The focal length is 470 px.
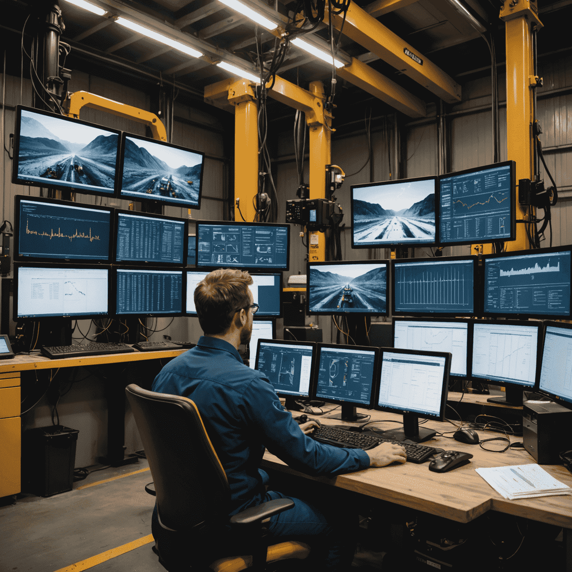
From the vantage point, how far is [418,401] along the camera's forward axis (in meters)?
1.82

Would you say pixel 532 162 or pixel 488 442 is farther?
pixel 532 162

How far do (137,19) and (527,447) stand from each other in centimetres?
454

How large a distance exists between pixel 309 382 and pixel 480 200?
132 centimetres

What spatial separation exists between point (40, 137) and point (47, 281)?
0.93 meters

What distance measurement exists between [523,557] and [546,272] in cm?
116

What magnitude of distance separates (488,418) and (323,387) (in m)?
0.78

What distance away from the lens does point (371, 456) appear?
5.14 feet

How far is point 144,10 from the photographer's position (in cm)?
469

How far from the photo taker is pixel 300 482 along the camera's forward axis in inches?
83.1

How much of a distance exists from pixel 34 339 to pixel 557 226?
17.9ft

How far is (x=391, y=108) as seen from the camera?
664 cm

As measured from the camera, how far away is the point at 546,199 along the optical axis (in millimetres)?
3182

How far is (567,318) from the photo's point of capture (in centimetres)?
195

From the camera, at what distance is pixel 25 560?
7.14ft

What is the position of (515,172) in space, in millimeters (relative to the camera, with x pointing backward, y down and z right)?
(-2400, -584, 1181)

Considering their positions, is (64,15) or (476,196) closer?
(476,196)

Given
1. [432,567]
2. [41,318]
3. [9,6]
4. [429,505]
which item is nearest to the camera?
[429,505]

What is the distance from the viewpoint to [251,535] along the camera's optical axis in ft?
4.25

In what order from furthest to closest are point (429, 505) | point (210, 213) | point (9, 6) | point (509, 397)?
point (210, 213) > point (9, 6) > point (509, 397) > point (429, 505)

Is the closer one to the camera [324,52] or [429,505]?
[429,505]

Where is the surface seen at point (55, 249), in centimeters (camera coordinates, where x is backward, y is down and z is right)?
(-304, -24, -150)

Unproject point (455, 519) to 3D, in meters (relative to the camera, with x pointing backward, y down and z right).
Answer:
(-1.22, 0.61, 0.45)
